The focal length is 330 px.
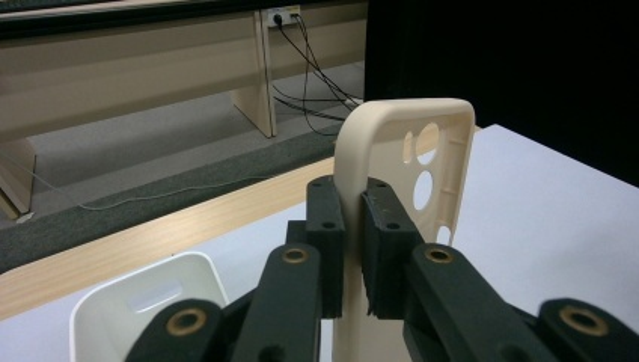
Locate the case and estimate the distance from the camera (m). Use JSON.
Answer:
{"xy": [400, 172], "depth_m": 0.166}

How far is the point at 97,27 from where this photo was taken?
762mm

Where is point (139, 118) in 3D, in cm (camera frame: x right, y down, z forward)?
(-108.4, -37.7, 196.1)

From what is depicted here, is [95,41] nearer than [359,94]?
Yes

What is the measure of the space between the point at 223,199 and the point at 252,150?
1.241 metres

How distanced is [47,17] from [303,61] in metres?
1.097

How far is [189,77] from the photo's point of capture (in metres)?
1.387

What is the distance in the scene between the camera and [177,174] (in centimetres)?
153.2

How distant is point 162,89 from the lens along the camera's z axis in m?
1.351

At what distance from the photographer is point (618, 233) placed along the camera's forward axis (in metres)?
0.402

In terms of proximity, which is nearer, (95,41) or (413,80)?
(95,41)

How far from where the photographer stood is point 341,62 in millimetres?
1779

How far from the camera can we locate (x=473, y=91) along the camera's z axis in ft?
3.839

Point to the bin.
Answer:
(142, 302)

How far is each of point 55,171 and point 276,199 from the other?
5.302 feet

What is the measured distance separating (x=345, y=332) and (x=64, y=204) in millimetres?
1663

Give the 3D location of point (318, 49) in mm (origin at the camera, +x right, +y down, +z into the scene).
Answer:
(-1, -670, 1656)

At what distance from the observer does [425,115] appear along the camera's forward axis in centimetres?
14.4

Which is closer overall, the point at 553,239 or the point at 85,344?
the point at 85,344
